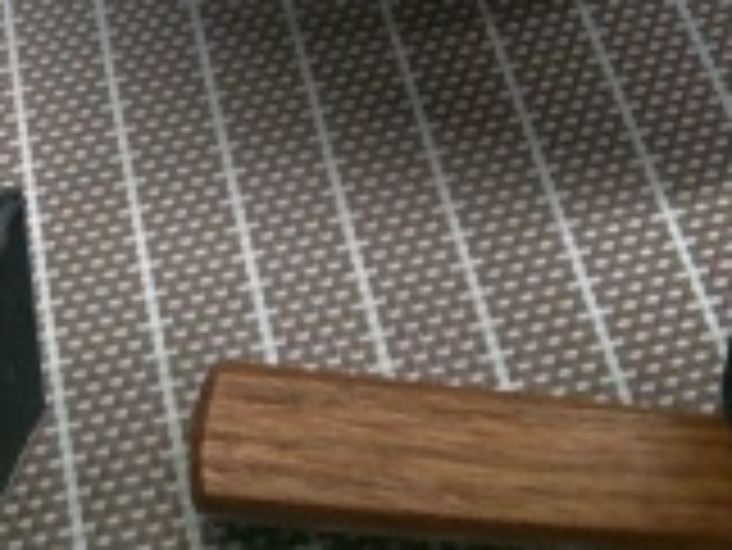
How far is the point at (x=97, y=393) from where the picture was taken, in metres? Format: JSON
=> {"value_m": 0.115}
Tell me the distance from the viewpoint to the striped placemat at (x=315, y=134). I need it in metres. Format: JSON
=> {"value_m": 0.127}
Of the point at (x=466, y=497) and the point at (x=706, y=6), which has the smaller depth? Format: JSON
=> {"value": "point at (x=466, y=497)"}
Would the point at (x=393, y=543) be more than 0.06 m from the camera in this shot? Format: JSON
=> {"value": true}
What's the as-the-crow-flies distance from the striped placemat at (x=315, y=134) to the point at (x=275, y=488), in metres? Format: JSON
=> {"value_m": 0.048}
If I drew a straight line from the point at (x=706, y=6) to the point at (x=393, y=543), how long would it be, in metres? Format: JSON
=> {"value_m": 0.082}
How much distance lies between the point at (x=97, y=393) and the point at (x=466, y=497), point to point, in metres? Format: JSON
=> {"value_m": 0.045}
Say which is more distant from the camera: the point at (x=275, y=488) or the point at (x=643, y=193). Format: JSON
=> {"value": "point at (x=643, y=193)"}
